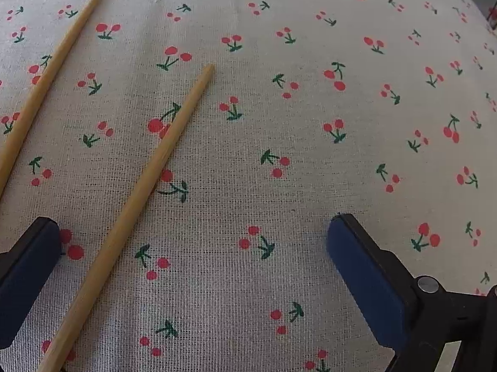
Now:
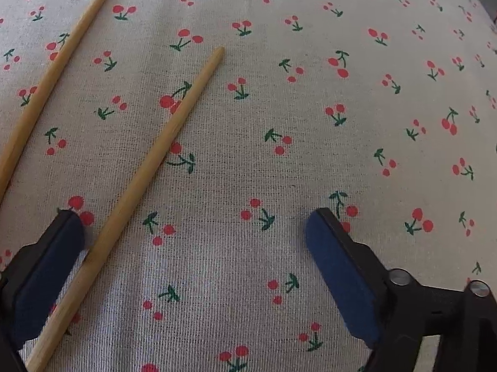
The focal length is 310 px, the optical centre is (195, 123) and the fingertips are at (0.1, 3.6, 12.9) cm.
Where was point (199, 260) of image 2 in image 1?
[197, 293]
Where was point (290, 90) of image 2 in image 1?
[286, 108]
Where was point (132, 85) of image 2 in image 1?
[118, 109]
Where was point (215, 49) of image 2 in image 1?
[205, 66]
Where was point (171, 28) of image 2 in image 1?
[158, 46]
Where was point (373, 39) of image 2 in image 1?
[369, 48]
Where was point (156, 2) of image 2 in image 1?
[141, 19]
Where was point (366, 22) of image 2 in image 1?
[360, 30]
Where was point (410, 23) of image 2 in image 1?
[406, 28]
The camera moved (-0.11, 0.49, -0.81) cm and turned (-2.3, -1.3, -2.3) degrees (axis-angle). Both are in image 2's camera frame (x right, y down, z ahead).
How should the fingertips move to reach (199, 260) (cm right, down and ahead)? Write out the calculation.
In image 1: (197, 293)
Lens distortion: too large to triangulate
Depth by eye ≈ 10.7 cm
Right of the camera ≈ 0.2 cm
Down from the camera ≈ 5.1 cm
From the fingertips = (right, down, depth) − fingertips = (0.2, 5.1, 10.7) − (0.1, 3.6, 12.9) = (0.1, 1.5, -2.2) cm
Between the fingers? maybe
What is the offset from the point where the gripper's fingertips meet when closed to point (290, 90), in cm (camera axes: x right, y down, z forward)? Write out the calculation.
In image 1: (286, 108)
Lens distortion: small
Without the rotation = (286, 108) rotated by (2.3, 1.3, 2.3) degrees = (295, 99)
Disparity in y = 99 − 90 = 9 px, too small to triangulate
Depth by eye ≈ 14.0 cm
Right of the camera ≈ 4.5 cm
Down from the camera ≈ -1.5 cm
From the fingertips = (right, down, depth) − fingertips = (4.5, -1.5, 14.0) − (0.1, 3.6, 12.9) = (4.4, -5.1, 1.1) cm
Between the fingers? no
